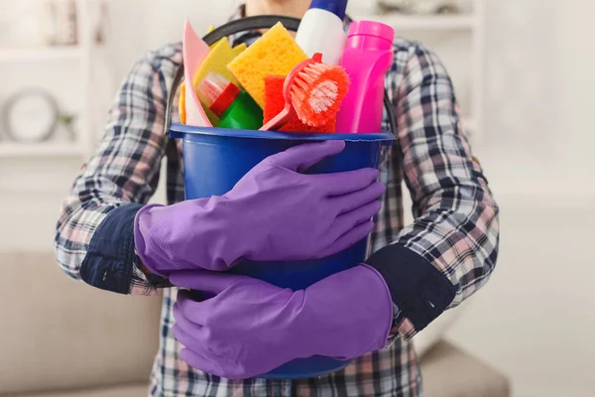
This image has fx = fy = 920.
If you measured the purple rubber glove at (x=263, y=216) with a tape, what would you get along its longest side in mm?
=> 307 millimetres
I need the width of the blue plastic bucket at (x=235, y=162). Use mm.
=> 264 millimetres
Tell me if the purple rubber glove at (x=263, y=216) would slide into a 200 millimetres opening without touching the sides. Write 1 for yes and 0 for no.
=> 1
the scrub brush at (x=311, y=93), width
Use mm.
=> 71 millimetres
